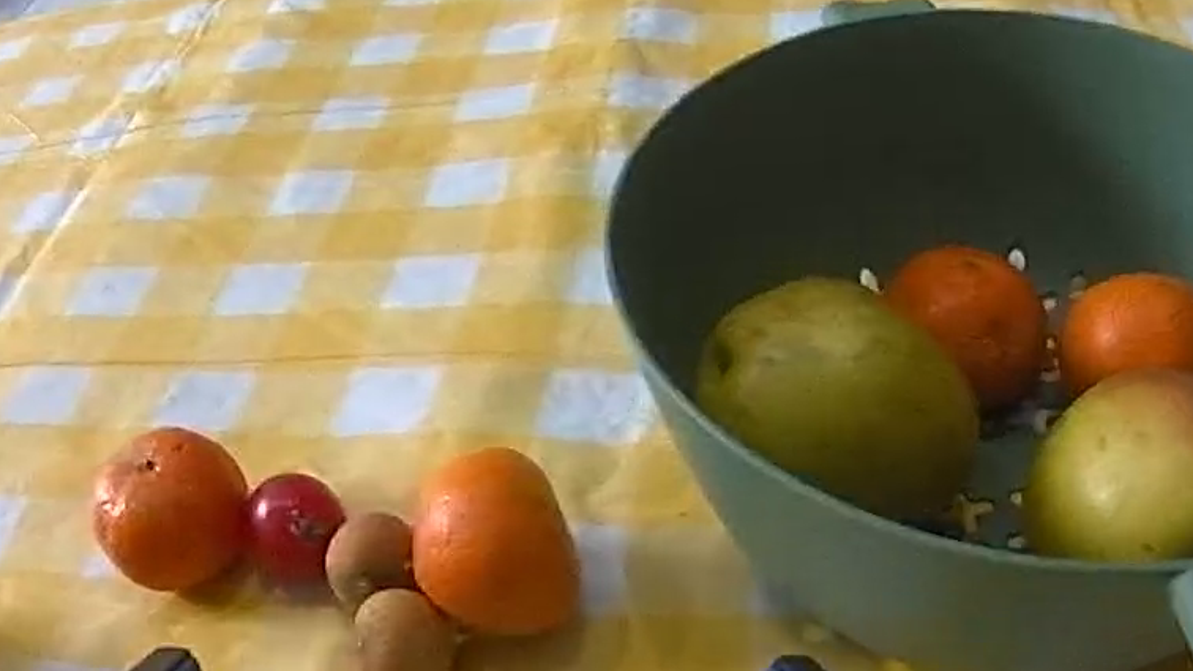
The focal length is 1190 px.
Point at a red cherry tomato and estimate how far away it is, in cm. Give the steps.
Pixel: (297, 515)
Opposite edges: (273, 581), (307, 476)
Size in pixels = √((307 - 273)² + (581 - 476)²) = 110 px
True size ≈ 2.9 cm
Distance from the camera = focal length · true size / size in pixels = 1190 · 2.9 / 110 = 31.4 cm
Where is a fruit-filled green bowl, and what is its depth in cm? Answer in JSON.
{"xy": [1077, 144], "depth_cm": 31.5}
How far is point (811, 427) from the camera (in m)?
0.252
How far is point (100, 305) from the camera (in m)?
0.429
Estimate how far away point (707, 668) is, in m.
0.273
